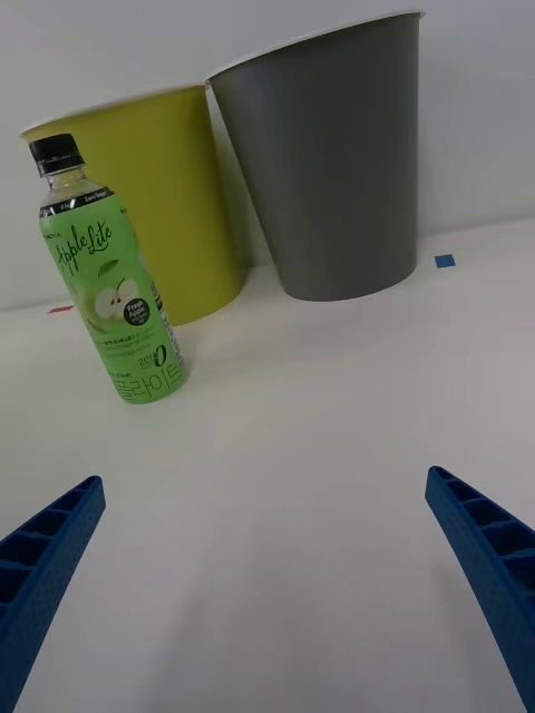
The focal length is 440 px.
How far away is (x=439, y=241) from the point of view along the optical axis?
545 millimetres

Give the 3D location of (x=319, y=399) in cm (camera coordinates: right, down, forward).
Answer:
(3.8, 3.0, 31.6)

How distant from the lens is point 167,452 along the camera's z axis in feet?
0.997

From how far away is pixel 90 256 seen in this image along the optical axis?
30.4cm

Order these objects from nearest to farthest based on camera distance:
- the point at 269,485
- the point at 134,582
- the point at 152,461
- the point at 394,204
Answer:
the point at 134,582 → the point at 269,485 → the point at 152,461 → the point at 394,204

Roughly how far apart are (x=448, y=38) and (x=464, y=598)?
53.4 centimetres

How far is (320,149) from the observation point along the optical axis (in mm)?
381

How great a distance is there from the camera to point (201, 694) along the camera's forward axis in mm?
167

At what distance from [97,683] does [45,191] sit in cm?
64.4

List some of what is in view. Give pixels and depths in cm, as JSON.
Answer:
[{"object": "light green bin", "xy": [167, 189], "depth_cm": 43.9}, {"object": "gray bin", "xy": [336, 167], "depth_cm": 38.9}]

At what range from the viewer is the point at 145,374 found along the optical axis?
0.352m

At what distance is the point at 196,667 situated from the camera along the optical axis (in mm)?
176

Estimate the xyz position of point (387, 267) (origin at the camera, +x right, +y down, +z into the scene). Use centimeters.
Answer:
(12.5, -9.2, 45.0)

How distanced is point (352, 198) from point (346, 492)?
28.1 centimetres

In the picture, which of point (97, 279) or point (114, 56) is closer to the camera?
point (97, 279)

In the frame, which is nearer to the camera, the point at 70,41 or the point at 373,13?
the point at 373,13

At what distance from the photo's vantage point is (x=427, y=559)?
7.56 inches

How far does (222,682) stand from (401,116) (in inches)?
16.82
